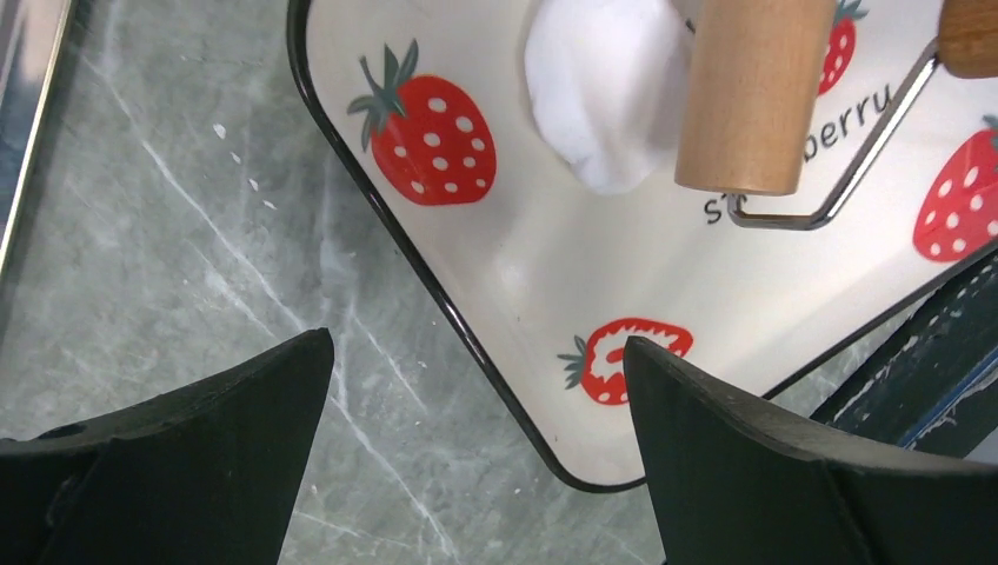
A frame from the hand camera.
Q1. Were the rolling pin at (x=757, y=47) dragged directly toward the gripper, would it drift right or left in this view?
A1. left

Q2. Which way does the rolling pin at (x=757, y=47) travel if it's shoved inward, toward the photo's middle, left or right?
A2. left

